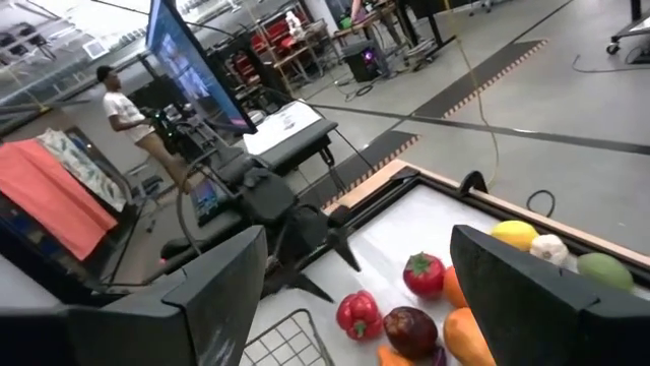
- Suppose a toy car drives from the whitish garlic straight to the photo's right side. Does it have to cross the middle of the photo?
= no
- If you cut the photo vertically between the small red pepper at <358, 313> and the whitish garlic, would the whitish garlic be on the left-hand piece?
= no
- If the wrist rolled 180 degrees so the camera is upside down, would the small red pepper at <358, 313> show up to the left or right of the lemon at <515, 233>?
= right
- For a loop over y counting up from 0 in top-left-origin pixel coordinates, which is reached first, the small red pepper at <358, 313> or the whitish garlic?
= the whitish garlic
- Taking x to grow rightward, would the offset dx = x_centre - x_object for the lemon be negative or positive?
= negative
